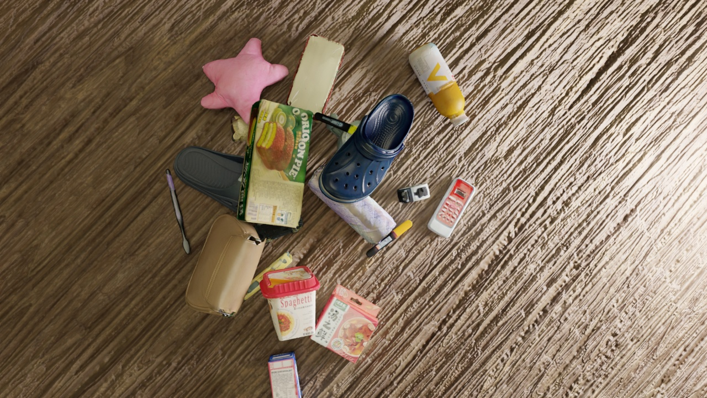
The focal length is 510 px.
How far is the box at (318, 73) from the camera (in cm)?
108.2
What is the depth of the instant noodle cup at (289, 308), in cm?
105.0
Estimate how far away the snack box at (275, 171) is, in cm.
101.1
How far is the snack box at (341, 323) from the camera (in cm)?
109.2
